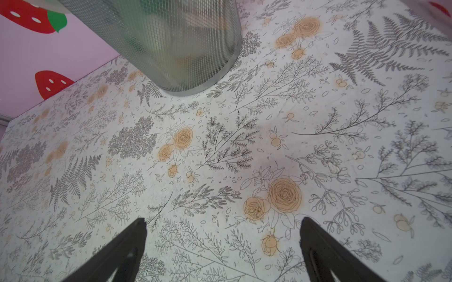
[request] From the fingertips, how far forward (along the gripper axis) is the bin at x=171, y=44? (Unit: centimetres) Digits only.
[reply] 18.1
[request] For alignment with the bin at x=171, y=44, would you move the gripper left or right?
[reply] left
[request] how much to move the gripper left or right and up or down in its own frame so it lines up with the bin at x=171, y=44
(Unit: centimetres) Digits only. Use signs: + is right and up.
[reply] (-7.2, 9.9)
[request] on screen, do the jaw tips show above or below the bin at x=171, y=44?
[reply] below
